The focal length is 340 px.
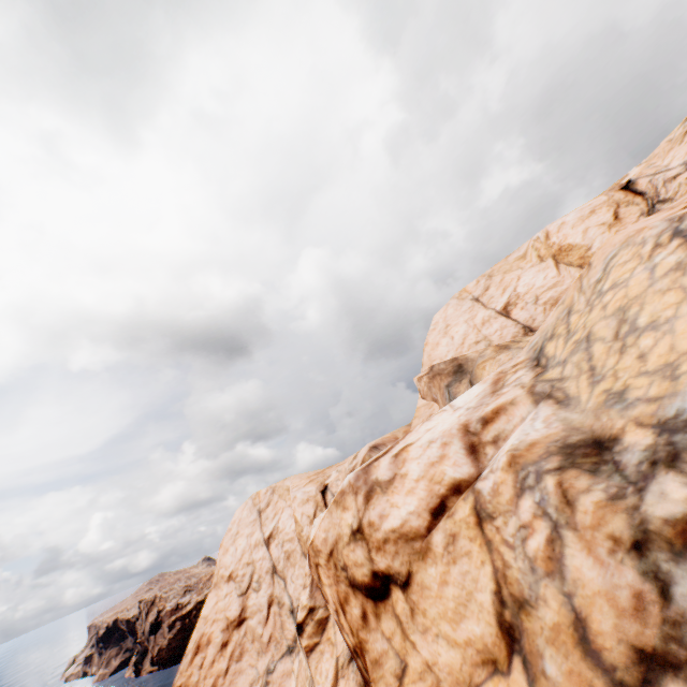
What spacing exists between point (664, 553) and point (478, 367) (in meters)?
22.4

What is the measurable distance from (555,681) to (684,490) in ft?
16.0

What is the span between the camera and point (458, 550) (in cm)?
1041

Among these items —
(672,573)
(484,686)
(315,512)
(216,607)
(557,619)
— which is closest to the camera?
(672,573)

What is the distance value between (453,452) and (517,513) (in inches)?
125

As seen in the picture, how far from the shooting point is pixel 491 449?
11.6 m

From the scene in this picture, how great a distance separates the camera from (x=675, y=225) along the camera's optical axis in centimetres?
978

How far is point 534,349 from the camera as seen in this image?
45.9 ft

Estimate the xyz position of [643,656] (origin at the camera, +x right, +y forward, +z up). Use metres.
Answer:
(5.62, 6.43, -5.86)

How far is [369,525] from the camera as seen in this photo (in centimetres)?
1297

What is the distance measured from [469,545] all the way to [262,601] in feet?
129

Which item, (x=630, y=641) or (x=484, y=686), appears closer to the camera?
(x=630, y=641)

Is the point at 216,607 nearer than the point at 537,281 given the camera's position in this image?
No

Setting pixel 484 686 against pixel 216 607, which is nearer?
pixel 484 686

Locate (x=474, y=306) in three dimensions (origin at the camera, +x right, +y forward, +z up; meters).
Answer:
(14.26, 37.25, 4.02)

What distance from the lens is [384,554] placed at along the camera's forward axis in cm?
1230

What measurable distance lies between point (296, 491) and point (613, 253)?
3688cm

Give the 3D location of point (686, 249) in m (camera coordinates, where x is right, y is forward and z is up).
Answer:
(9.08, 9.09, 2.49)

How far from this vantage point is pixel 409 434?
14250 millimetres

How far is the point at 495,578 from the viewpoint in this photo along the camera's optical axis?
944 centimetres

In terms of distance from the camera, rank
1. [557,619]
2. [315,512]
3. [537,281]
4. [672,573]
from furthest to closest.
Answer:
[315,512] > [537,281] > [557,619] > [672,573]

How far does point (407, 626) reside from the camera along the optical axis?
37.7 feet

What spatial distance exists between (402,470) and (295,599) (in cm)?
3220
